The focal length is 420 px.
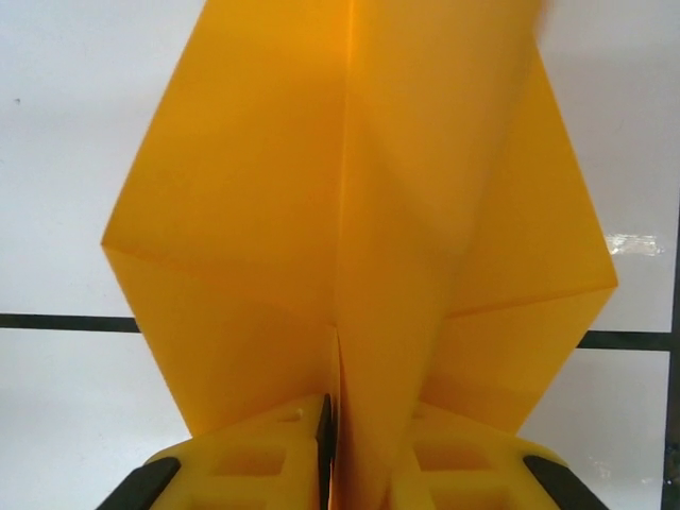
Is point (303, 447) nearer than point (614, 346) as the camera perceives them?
Yes

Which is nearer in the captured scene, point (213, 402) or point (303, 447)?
point (303, 447)

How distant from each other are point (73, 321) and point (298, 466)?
0.082 m

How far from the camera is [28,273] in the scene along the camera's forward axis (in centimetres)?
11.1

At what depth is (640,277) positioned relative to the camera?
0.286 feet

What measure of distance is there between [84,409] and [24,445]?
0.076 feet

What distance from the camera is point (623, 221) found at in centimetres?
8.7

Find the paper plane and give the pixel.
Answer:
(351, 213)

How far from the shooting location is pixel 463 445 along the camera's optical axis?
0.227ft

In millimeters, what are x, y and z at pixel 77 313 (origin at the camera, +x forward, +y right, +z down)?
(110, -70, 14)

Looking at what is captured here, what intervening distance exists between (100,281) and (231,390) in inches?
1.95

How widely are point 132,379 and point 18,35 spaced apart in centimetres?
9.2

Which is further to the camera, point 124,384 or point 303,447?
point 124,384

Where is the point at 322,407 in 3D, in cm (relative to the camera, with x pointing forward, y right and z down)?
(8.2, -0.3, 2.9)

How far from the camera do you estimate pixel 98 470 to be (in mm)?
114

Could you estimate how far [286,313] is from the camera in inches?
3.30

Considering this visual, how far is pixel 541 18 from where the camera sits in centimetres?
8.5

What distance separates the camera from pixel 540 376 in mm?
88
